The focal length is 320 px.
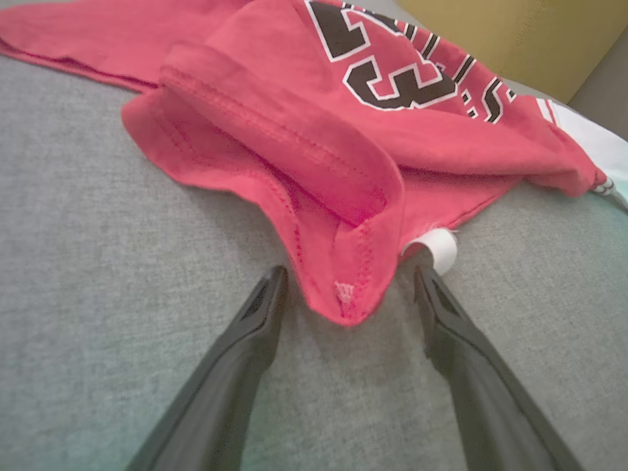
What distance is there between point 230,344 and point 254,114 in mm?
74

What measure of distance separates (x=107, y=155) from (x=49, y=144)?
0.019m

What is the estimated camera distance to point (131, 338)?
3.52 inches

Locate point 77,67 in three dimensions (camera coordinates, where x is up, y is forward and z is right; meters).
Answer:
(0.075, 0.153, -0.105)

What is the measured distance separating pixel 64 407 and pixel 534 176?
0.777ft

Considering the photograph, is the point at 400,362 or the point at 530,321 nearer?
the point at 400,362

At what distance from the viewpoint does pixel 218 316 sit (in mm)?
98

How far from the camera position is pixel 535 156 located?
16.9 centimetres

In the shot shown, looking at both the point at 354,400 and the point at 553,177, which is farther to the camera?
the point at 553,177

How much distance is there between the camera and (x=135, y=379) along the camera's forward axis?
0.277ft

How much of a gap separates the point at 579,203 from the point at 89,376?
276 mm

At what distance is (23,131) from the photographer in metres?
0.123

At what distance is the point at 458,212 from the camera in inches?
5.83

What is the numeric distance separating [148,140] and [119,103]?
39 mm

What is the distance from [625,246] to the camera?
0.190m

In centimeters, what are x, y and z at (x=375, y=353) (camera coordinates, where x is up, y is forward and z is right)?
(-4.0, 10.4, 2.0)

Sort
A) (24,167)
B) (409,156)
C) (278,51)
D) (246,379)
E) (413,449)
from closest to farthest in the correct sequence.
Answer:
(246,379) → (413,449) → (24,167) → (409,156) → (278,51)

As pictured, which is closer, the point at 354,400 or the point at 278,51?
the point at 354,400

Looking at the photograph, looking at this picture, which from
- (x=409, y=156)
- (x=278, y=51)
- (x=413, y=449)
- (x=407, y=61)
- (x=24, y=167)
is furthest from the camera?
(x=407, y=61)

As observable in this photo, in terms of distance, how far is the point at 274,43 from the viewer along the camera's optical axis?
17.9cm

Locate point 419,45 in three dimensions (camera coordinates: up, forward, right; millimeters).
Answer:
(139, 229, 77)

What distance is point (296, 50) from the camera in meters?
0.188

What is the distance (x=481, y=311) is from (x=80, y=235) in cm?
14.5
